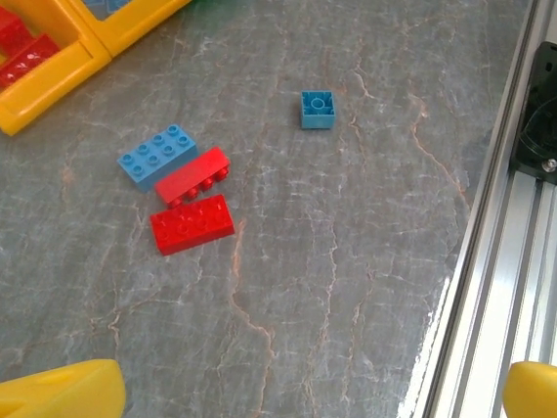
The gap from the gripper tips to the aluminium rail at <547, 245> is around 350 millimeters.
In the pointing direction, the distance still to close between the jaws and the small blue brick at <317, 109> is 327 millimeters.
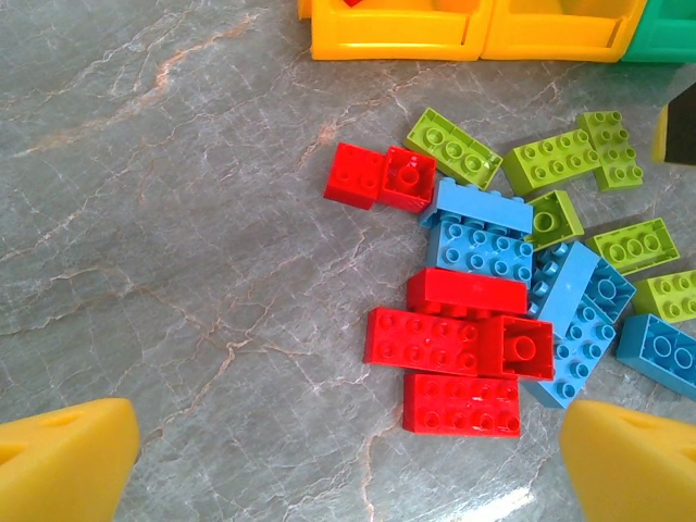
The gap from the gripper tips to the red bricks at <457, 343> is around 168 millimeters.
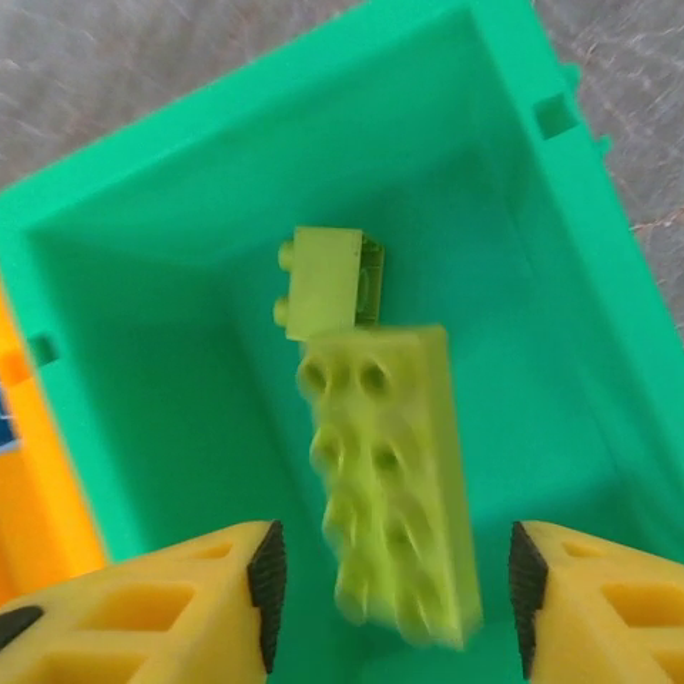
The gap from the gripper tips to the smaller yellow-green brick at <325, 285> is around 78 millimeters.
